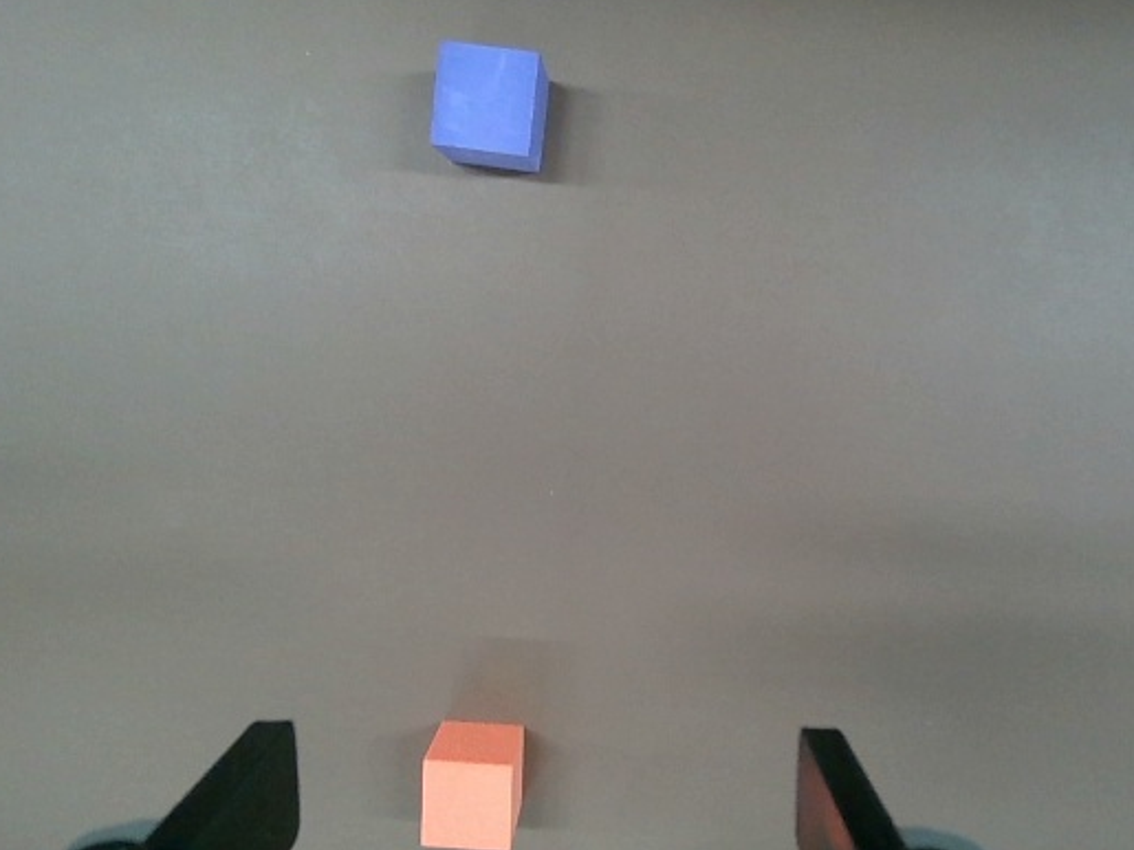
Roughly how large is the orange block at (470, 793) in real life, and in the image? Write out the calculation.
Real span ≈ 8.2 cm
Edge pixels: (468, 847), (475, 722)
Apparent span = sqrt((475 - 468)^2 + (847 - 722)^2) = 125 px
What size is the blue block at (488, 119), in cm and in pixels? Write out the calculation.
Real span ≈ 6.8 cm
Edge pixels: (483, 165), (497, 47)
Apparent span = sqrt((497 - 483)^2 + (165 - 47)^2) = 119 px
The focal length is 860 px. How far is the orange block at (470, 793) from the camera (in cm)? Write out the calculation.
Depth = focal length * real span / apparent span = 860 * 8.2 / 125 = 56.4 cm
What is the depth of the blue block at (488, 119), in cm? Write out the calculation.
Depth = focal length * real span / apparent span = 860 * 6.8 / 119 = 49.1 cm
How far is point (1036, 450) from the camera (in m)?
0.586
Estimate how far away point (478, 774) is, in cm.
56.8
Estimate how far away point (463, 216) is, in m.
0.572
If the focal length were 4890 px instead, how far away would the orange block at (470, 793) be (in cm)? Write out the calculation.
Depth = focal length * real span / apparent span = 4890 * 8.2 / 125 = 320.8 cm
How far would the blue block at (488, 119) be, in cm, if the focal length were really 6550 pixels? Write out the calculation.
Depth = focal length * real span / apparent span = 6550 * 6.8 / 119 = 374.3 cm
